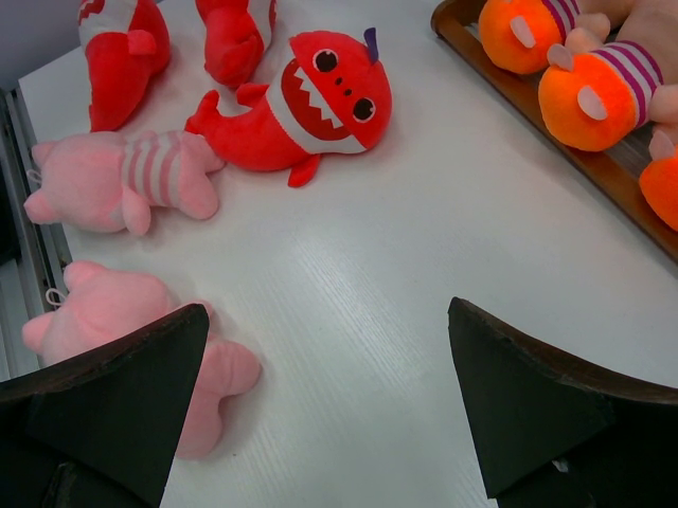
If my eyes are on the red shark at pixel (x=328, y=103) and I'm where the camera is, should I glance left or right to spot the pink striped toy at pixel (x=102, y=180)?
(A) right
(B) left

B

Working up from the photo's lower edge, would the orange-footed striped doll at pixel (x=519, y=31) be met sooner than the pink striped toy?
(A) no
(B) yes

A

If a card slides sideways across the lens and the pink striped toy is still visible after the red shark is hidden, which side did the card come from, right or left?
(A) right
(B) left

A

If y coordinates were measured upward from the bottom edge of the photo, which of the pink striped toy or the orange-footed striped doll would have the smaller y?
(A) the orange-footed striped doll
(B) the pink striped toy

B

